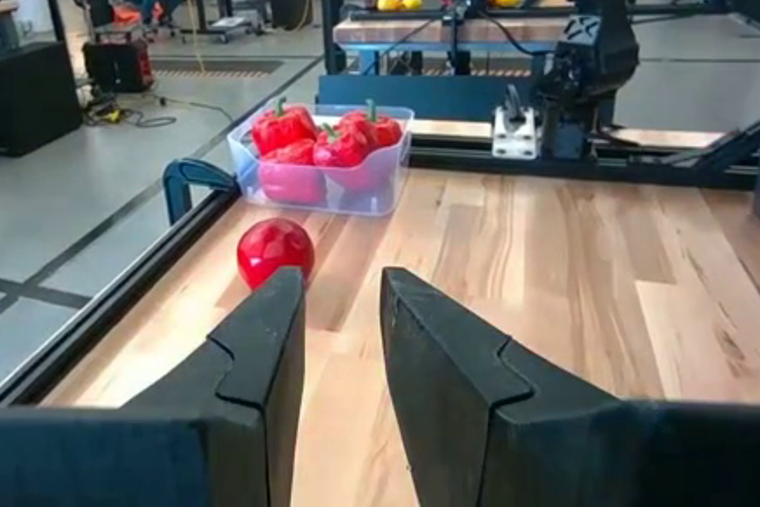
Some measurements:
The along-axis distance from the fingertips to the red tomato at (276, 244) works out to 33.7 cm.
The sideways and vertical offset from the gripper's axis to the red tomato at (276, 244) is 2.8 cm left and 14.3 cm down.
